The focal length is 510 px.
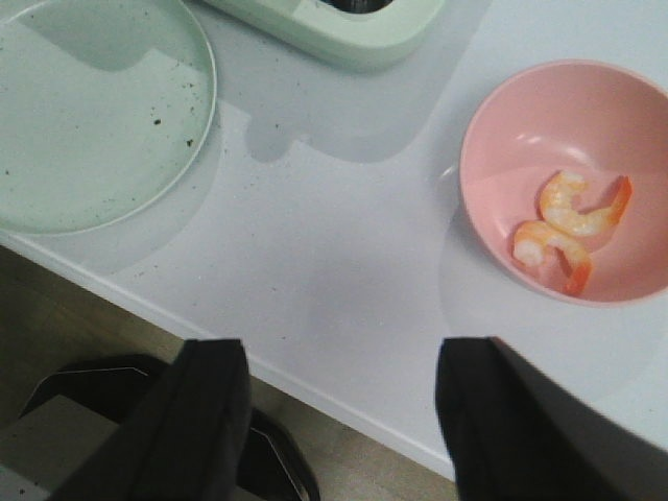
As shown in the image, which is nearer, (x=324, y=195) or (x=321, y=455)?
(x=324, y=195)

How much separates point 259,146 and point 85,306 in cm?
91.4

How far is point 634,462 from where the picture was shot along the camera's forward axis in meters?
0.068

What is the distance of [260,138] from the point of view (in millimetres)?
334

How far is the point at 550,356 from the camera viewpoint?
300 mm

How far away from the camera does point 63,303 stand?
1.084 metres

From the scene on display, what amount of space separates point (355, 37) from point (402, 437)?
8.93 inches

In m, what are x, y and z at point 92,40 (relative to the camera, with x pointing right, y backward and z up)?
(-0.165, -0.347, 0.134)

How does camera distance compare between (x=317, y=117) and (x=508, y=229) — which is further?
(x=317, y=117)

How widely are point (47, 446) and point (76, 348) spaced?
1.271 feet

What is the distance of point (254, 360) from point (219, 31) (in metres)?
0.222

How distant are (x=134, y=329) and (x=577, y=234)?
3.196 ft

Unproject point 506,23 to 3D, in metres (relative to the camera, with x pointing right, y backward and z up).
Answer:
(0.118, -0.359, 0.151)

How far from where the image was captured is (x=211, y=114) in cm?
32.0

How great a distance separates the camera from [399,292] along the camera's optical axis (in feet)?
1.013

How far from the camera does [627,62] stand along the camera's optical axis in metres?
0.352

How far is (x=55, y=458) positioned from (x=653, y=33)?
2.647 ft

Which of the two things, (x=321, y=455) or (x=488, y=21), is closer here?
(x=488, y=21)

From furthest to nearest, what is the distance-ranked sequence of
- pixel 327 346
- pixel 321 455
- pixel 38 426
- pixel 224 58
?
pixel 321 455 > pixel 38 426 > pixel 224 58 > pixel 327 346

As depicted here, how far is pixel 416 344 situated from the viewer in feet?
0.986

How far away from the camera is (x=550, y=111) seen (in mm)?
304

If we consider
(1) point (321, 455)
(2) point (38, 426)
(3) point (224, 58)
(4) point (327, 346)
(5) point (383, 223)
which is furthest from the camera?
(1) point (321, 455)

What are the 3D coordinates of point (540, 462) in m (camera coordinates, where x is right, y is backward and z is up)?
(0.030, -0.077, -0.033)
